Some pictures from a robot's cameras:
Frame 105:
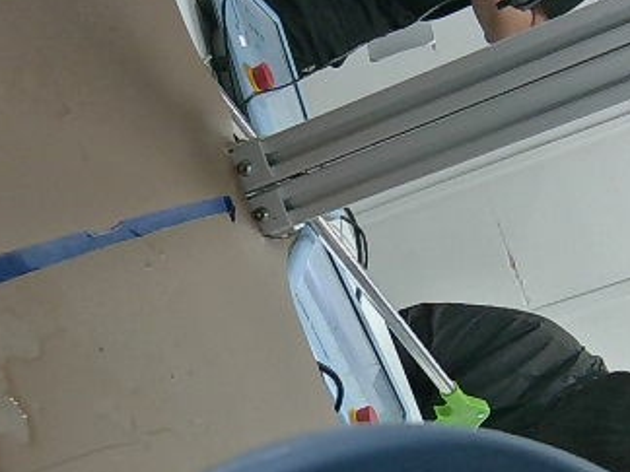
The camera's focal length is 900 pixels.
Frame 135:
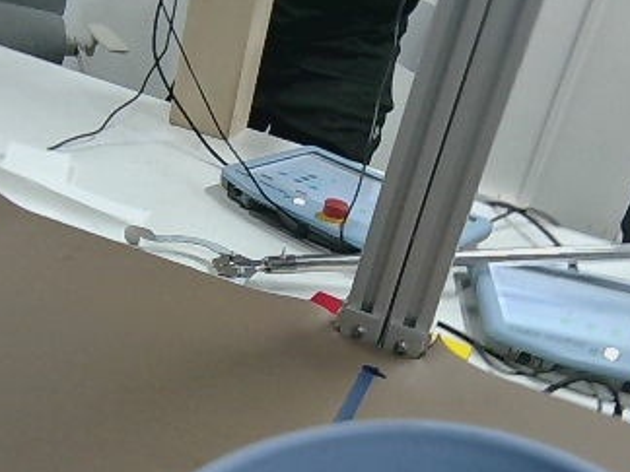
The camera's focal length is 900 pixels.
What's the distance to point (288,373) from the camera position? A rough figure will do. Approximately 59 centimeters.
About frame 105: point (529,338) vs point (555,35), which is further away I think point (529,338).
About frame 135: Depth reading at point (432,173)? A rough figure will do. It's roughly 59 centimeters from the lens.
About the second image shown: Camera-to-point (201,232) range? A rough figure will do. Around 101 centimeters.
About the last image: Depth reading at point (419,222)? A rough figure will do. I'd estimate 60 centimeters.
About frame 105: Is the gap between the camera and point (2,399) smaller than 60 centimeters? Yes
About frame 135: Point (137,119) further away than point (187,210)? Yes
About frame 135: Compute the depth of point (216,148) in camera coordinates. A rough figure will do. 127 centimeters from the camera.
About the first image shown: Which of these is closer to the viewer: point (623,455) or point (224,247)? Going with point (224,247).
